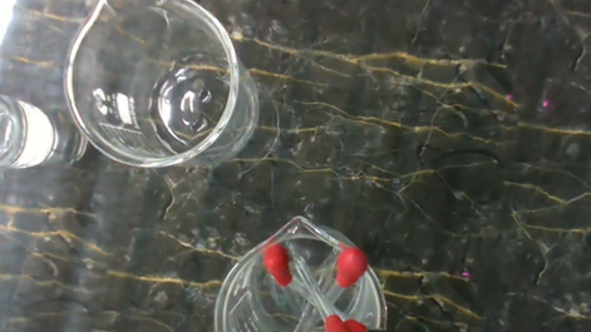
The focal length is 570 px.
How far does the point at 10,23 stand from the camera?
0.395 m

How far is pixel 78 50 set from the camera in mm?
286

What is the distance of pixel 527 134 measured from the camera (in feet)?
1.215

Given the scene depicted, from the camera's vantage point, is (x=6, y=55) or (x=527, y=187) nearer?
(x=527, y=187)

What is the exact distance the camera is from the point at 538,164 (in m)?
0.369

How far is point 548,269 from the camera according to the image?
367mm

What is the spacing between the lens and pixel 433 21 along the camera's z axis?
1.236 feet

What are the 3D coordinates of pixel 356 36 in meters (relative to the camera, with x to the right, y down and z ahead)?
(0.041, -0.086, 0.380)

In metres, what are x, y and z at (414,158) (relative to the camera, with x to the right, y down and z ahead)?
(0.080, -0.005, 0.375)

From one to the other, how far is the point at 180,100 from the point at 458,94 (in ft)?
0.611

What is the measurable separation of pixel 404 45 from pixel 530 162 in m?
0.114

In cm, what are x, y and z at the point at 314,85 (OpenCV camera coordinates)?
(1.3, -5.4, 38.1)

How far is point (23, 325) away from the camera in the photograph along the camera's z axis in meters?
0.390

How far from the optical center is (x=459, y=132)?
0.373m

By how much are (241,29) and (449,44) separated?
0.139m

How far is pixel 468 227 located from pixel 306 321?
12.8 centimetres

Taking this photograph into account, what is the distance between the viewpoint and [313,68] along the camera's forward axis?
38.1 centimetres

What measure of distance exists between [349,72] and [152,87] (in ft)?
0.431

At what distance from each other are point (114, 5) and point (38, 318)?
0.733 ft
